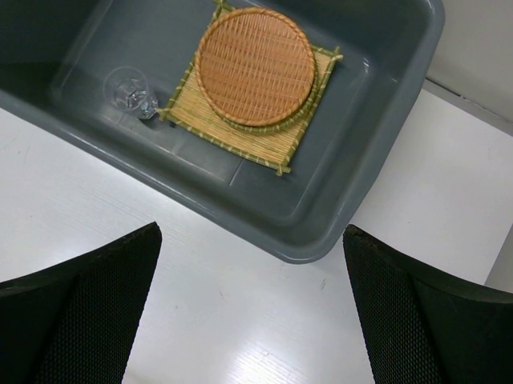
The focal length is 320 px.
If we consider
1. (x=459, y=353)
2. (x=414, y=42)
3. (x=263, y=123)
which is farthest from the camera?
(x=263, y=123)

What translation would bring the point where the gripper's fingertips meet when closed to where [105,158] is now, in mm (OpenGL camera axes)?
(-177, 55, -212)

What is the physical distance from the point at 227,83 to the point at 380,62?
24.1cm

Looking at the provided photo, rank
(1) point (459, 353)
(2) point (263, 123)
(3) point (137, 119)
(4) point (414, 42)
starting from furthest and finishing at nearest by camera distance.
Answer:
(3) point (137, 119) > (2) point (263, 123) > (4) point (414, 42) > (1) point (459, 353)

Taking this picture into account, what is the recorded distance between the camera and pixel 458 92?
521mm

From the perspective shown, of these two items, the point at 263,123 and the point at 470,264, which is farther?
the point at 470,264

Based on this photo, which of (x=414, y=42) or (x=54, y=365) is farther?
(x=414, y=42)

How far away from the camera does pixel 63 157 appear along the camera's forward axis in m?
0.498

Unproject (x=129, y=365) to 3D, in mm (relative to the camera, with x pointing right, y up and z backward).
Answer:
(-208, -273, -482)

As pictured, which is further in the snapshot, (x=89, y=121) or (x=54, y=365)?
(x=89, y=121)

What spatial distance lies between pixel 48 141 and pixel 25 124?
47 millimetres

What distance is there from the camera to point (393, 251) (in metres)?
0.108

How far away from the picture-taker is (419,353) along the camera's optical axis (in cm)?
7.7

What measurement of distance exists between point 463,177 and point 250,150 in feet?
1.158

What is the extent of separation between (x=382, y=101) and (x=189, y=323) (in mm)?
430

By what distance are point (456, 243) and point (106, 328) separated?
54.7 cm

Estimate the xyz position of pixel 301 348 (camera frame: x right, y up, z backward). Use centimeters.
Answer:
(5.8, -24.9, -48.9)

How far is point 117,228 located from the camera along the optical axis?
0.494 meters

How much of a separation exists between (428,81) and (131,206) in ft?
1.752

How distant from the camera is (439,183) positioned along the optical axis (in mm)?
512

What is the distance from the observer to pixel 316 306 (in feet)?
1.621

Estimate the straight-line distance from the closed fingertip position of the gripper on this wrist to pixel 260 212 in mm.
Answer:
347

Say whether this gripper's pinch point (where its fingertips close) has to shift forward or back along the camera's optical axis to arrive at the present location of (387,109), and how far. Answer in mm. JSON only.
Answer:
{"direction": "forward", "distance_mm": 226}

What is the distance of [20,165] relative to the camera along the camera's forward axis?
496 millimetres

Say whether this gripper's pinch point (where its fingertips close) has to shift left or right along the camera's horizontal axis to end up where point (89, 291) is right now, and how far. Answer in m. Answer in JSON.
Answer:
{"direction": "left", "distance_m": 0.044}

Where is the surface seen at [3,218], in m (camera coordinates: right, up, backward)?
(-0.410, -0.045, -0.490)

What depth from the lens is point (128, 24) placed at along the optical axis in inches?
20.04
